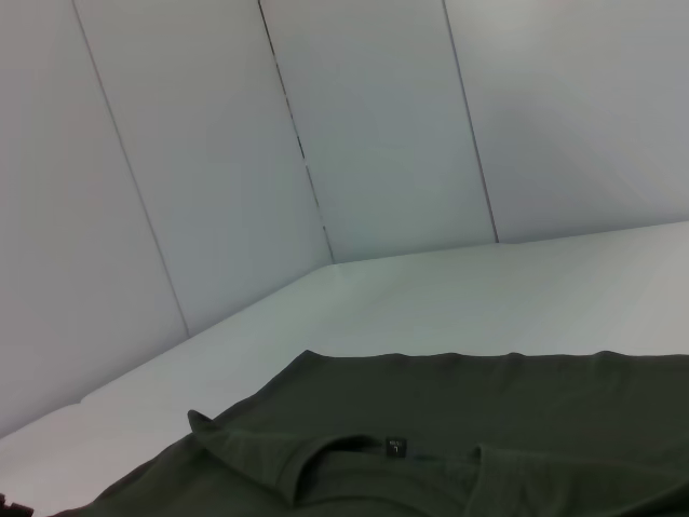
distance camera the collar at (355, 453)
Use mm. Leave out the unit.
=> 505
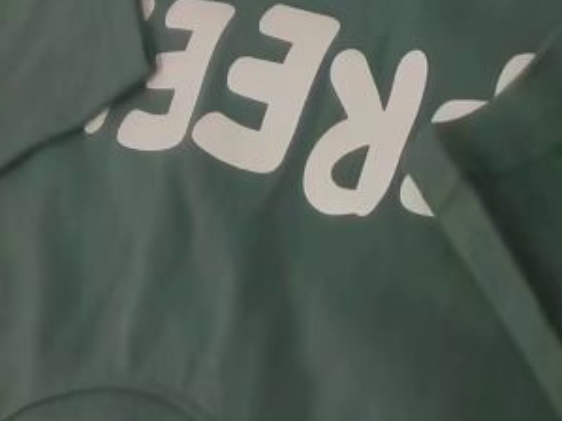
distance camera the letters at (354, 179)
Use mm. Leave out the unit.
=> 324
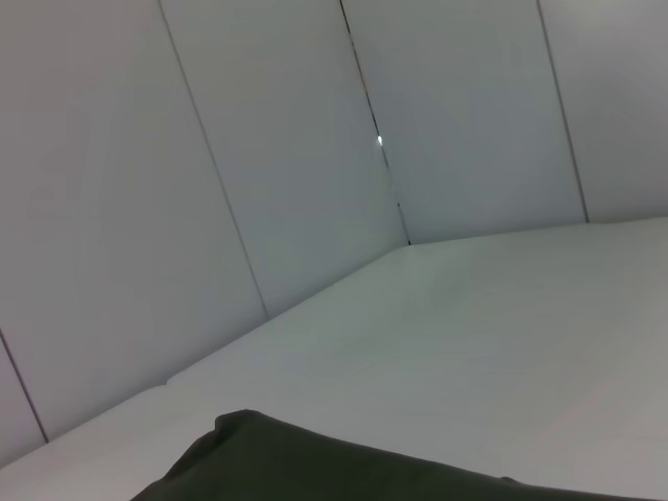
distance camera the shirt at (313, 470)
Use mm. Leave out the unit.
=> 524
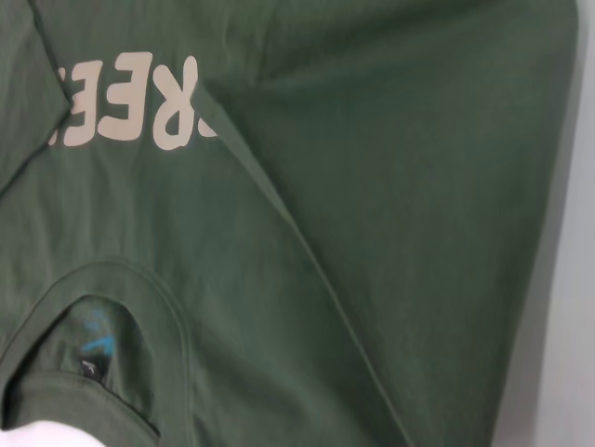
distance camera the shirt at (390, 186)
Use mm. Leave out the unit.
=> 236
